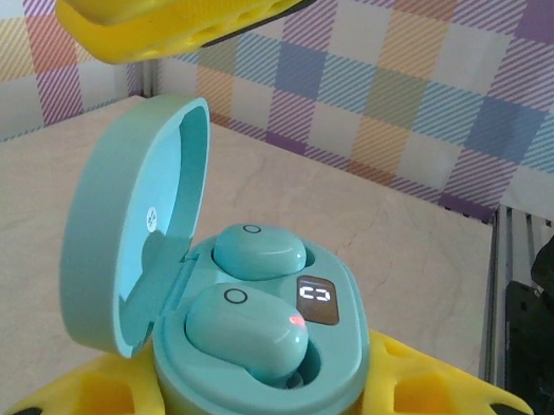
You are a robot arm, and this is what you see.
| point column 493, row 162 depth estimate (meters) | 0.682 |
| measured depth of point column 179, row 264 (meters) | 0.094 |
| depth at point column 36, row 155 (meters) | 0.602 |
